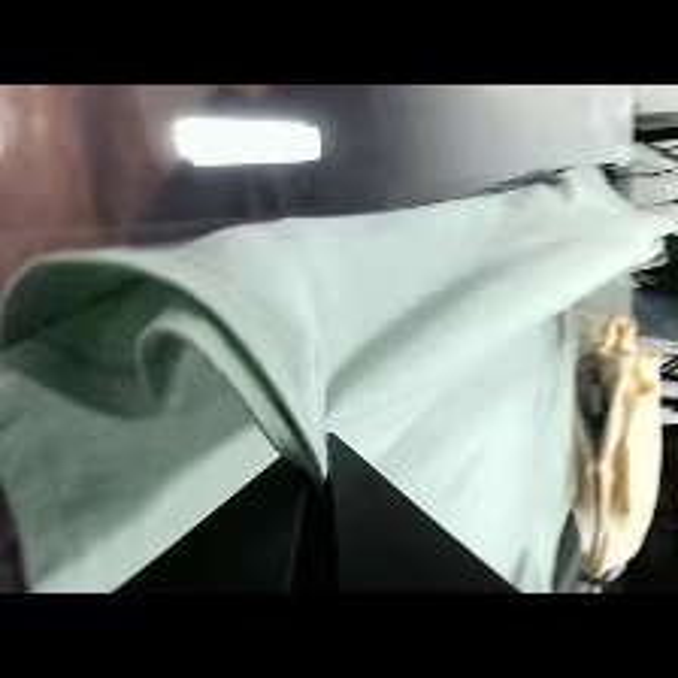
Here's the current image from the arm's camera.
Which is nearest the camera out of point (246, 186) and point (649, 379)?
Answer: Point (246, 186)
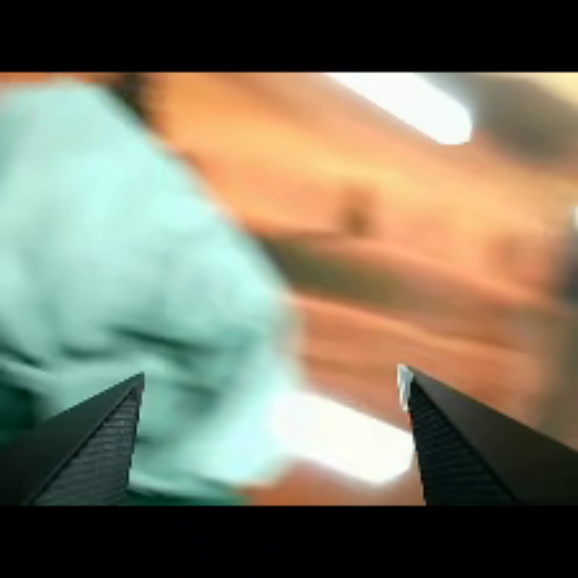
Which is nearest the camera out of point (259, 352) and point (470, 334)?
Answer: Point (259, 352)
